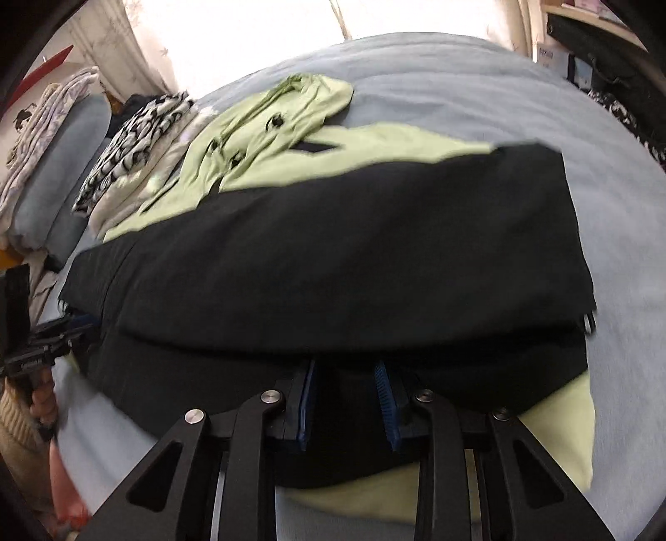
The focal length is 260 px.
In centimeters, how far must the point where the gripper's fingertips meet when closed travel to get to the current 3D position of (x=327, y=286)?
3.5

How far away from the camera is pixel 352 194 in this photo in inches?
5.81

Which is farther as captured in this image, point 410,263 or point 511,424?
point 410,263

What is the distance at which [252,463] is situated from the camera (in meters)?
0.048

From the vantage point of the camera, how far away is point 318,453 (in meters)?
0.114

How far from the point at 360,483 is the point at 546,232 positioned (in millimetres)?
185

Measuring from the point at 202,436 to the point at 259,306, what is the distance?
8.8 cm

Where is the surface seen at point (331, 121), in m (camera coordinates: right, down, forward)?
(-0.013, -0.253, 0.351)

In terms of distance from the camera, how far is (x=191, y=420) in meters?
0.063

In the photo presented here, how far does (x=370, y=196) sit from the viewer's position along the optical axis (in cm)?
14.3

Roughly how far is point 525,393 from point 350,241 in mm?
135

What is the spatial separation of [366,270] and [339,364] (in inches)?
1.97

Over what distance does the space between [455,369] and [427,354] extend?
0.018 metres

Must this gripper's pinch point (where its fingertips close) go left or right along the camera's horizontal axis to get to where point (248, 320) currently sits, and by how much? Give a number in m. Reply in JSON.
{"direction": "left", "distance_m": 0.053}

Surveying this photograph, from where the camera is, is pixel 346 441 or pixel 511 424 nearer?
pixel 511 424

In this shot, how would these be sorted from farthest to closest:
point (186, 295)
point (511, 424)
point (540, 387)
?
1. point (186, 295)
2. point (540, 387)
3. point (511, 424)

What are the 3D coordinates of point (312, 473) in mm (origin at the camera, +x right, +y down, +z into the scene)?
(-15, 109, 114)

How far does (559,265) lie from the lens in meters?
0.102

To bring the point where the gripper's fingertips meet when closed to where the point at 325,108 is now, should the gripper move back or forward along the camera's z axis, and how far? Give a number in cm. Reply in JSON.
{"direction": "forward", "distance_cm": 23.2}

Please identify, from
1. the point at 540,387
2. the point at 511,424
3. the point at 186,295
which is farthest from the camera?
the point at 186,295

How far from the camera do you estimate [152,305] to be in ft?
0.535

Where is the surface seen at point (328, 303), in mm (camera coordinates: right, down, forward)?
(-5, 11, 129)

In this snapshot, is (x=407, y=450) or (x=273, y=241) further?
(x=273, y=241)

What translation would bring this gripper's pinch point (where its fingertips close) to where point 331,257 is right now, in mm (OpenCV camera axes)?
(-5, -49, 5)

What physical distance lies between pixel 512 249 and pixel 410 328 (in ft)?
0.239

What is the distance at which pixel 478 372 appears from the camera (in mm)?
116

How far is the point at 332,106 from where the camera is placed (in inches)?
14.32
